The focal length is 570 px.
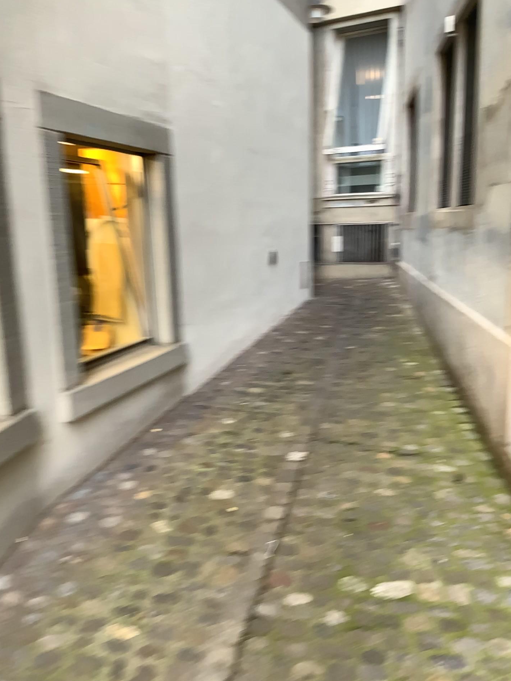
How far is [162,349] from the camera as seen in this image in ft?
12.0

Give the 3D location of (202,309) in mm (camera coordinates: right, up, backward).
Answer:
(-393, 232, -4235)

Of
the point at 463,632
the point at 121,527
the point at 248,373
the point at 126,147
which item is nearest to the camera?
the point at 463,632

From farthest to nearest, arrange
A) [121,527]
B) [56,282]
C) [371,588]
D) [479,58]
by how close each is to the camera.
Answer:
[479,58] → [56,282] → [121,527] → [371,588]

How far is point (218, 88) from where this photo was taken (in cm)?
427

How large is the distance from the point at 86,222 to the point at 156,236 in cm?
45

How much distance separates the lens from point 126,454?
3048mm

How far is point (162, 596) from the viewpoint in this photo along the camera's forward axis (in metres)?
2.04

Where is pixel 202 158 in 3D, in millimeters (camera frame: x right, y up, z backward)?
(-383, 1310, -4118)

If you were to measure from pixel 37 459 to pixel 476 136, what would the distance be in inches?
106

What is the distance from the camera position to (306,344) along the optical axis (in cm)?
492

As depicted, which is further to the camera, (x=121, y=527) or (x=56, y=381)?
(x=56, y=381)

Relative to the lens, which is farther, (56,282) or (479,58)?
(479,58)

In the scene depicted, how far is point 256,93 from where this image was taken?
4894 mm

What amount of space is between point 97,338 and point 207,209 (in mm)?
1332

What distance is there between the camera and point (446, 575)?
210 centimetres

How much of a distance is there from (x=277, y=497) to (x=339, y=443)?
2.08 ft

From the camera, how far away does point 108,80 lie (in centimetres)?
292

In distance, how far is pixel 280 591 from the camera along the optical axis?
205 cm

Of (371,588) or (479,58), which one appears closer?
(371,588)

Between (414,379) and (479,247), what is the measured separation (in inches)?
49.6

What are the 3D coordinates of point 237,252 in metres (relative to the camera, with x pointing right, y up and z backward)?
(-0.15, 0.74, -4.83)

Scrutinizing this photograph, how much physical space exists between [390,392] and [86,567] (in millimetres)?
2319
